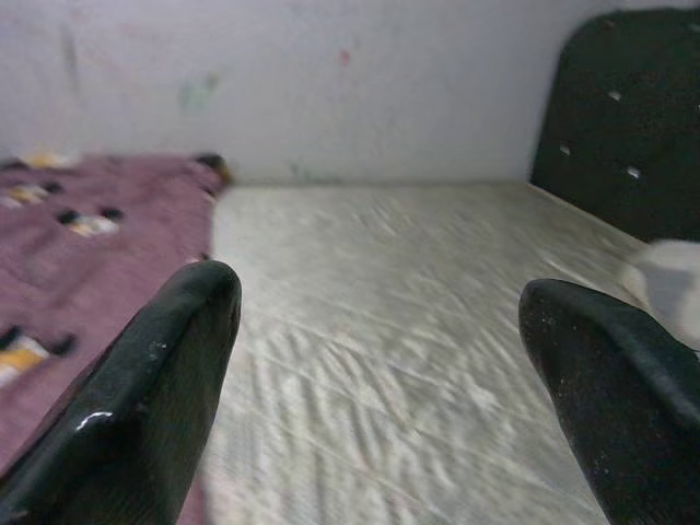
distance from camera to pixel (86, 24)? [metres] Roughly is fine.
Approximately 1.06 meters.
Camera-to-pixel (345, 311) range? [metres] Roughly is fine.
Approximately 0.78 meters.
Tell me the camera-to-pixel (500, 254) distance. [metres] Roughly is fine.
Approximately 1.03 meters.
